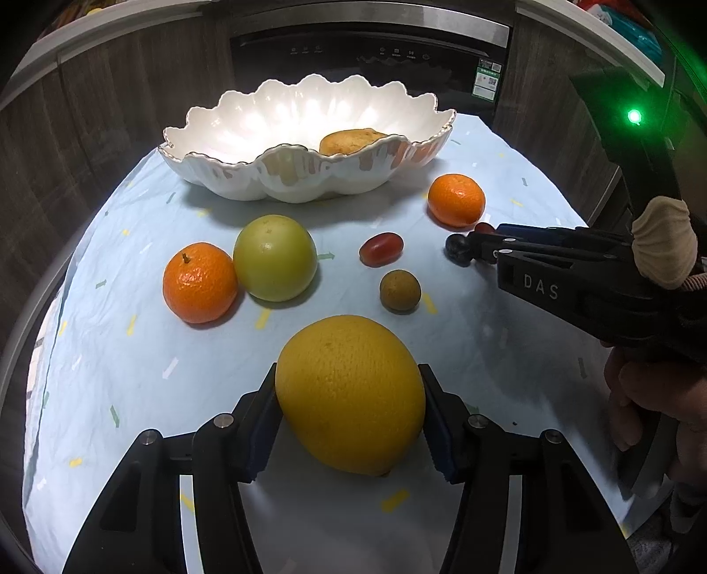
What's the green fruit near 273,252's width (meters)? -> 0.044 meters
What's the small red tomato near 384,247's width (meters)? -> 0.019 meters
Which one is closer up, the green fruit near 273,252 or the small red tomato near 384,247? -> The green fruit, it seems.
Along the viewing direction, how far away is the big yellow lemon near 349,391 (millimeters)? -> 75 millimeters or so.
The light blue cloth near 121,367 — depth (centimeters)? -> About 11.9 centimeters from the camera.
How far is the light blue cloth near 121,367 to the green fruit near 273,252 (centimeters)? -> About 12.2 centimeters.
